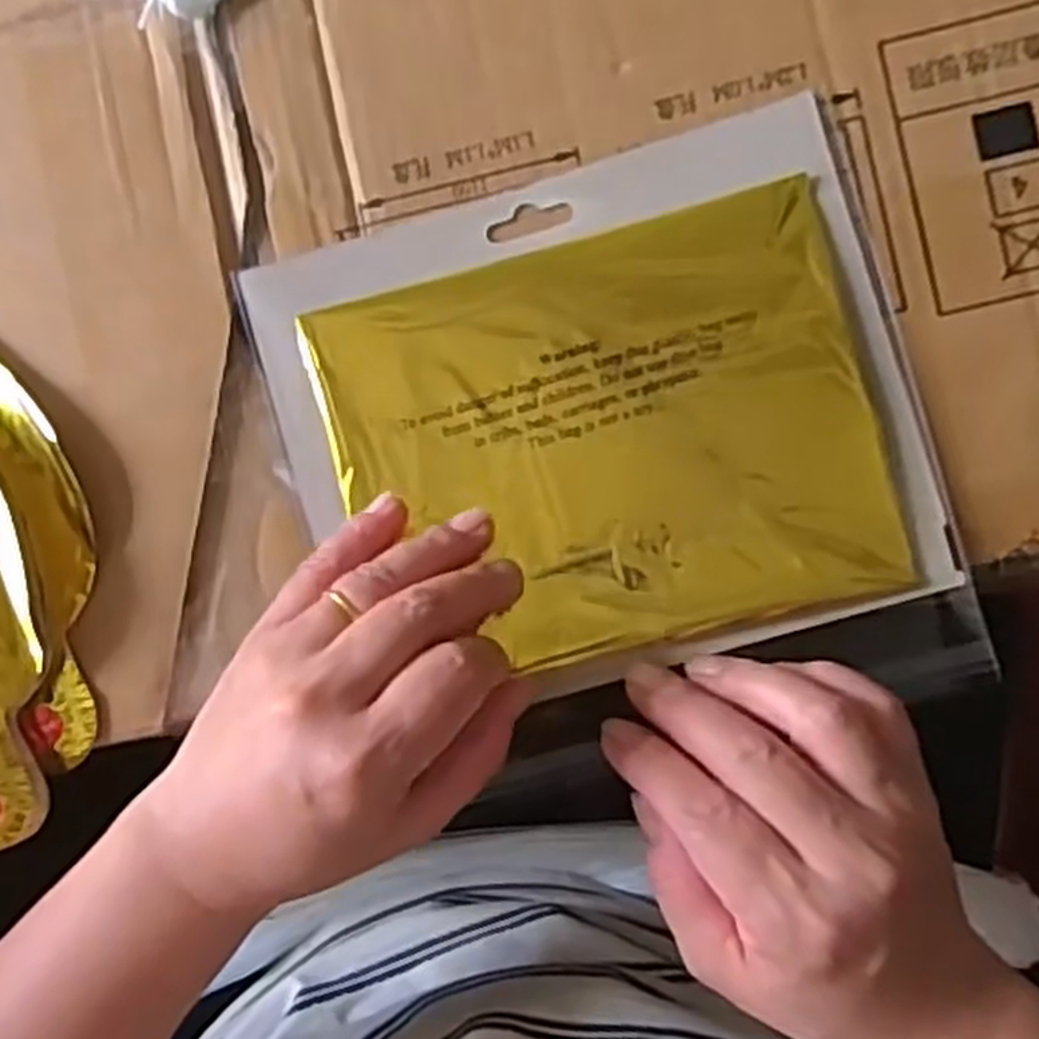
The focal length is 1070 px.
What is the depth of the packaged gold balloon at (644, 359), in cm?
34.5
